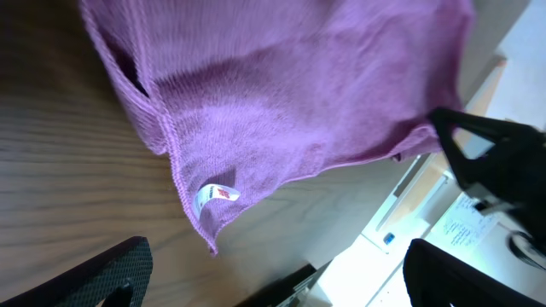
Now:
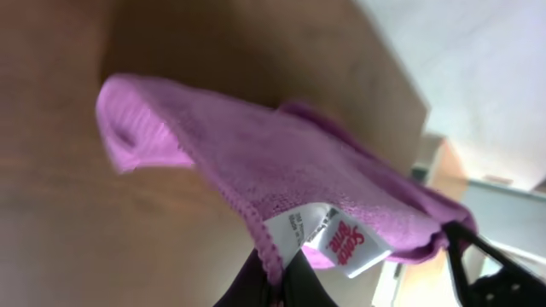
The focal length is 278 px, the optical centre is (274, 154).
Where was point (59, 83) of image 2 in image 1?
out of view
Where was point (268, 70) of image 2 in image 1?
out of view
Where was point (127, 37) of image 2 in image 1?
out of view
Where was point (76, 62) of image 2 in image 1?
out of view
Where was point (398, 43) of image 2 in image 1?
out of view
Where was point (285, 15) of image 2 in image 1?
out of view
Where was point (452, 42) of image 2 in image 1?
out of view
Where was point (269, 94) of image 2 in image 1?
out of view
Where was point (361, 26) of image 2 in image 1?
out of view
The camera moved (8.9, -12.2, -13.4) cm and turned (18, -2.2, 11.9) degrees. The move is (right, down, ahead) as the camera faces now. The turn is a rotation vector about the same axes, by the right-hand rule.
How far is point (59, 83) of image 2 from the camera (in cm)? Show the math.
Same point in image 1: out of view, so can't triangulate
Depth ≈ 18.1 cm
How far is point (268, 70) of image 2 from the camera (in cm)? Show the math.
Same point in image 1: out of view, so can't triangulate
Depth ≈ 32.0 cm
